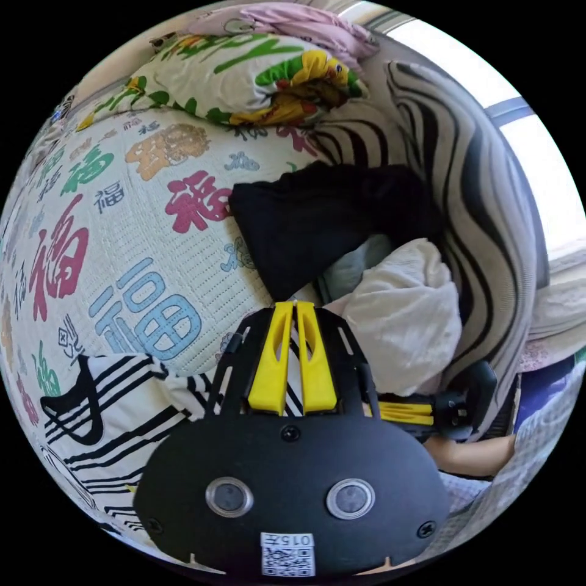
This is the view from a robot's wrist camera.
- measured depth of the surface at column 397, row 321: 0.161 m
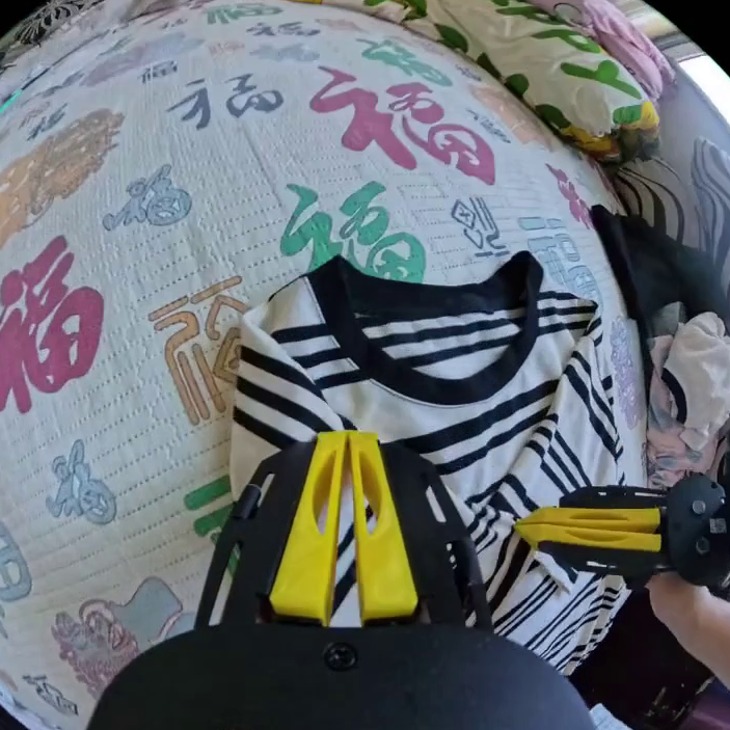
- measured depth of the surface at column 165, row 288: 0.143 m
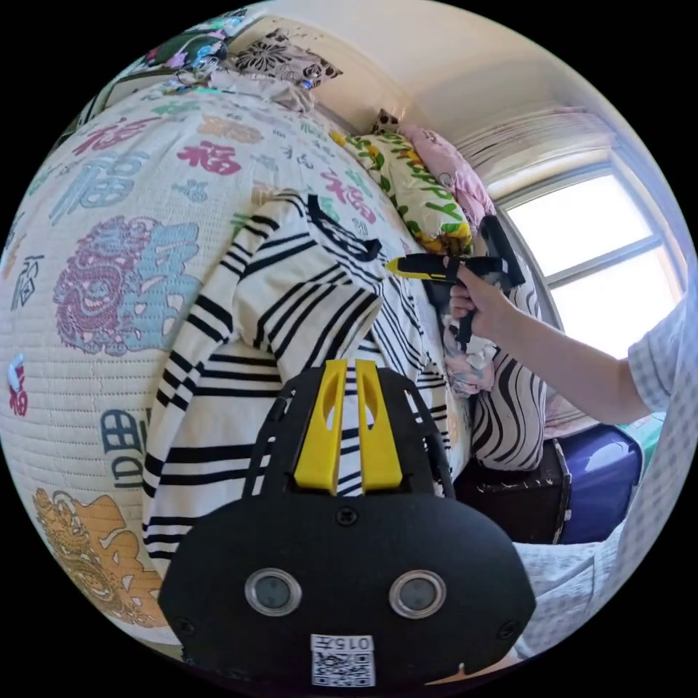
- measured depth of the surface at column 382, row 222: 0.519 m
